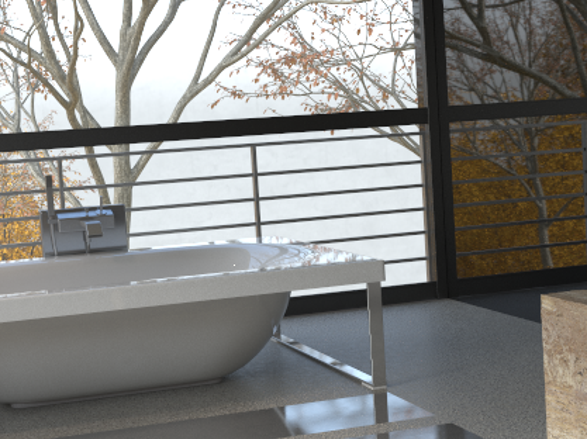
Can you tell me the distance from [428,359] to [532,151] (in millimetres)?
1262

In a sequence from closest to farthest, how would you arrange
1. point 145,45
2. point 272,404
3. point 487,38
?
point 272,404, point 487,38, point 145,45

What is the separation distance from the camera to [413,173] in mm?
9031

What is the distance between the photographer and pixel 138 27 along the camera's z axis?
1898 centimetres

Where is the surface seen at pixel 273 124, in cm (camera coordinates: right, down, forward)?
(-11, -51, 668)

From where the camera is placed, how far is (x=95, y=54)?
8009 millimetres

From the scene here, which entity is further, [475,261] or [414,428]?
[475,261]

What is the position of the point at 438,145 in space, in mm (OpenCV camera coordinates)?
(809, -413, 6976)

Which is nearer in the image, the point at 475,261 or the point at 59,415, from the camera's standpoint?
the point at 59,415

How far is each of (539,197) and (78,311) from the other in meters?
2.51

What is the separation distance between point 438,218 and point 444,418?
2751 millimetres

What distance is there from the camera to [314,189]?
8566 mm

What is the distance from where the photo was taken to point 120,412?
4.73 meters

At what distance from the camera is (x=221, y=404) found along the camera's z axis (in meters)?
4.78

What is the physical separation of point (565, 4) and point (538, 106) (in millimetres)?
527

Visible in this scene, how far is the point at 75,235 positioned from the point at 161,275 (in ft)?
1.53

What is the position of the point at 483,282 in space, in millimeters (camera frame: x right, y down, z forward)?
(1006, 332, 6627)

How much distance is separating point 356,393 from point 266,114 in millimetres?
3863

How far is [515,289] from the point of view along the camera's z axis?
20.7 ft

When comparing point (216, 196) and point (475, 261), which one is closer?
point (475, 261)

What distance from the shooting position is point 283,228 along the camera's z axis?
849cm

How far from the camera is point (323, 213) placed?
863 cm

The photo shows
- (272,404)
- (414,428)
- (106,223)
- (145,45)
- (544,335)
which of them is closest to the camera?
(544,335)
